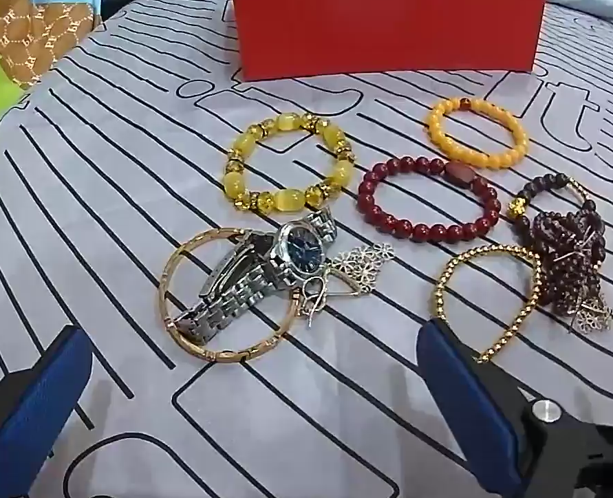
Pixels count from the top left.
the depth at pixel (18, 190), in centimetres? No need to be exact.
Approximately 19 centimetres.
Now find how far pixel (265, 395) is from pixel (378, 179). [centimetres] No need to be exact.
approx 11 centimetres
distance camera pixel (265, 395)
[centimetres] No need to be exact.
Looks like 13 centimetres.
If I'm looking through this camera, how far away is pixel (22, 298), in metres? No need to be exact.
Its depth is about 0.15 metres.
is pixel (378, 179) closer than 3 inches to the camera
no
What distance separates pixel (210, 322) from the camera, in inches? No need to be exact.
It's roughly 6 inches from the lens.
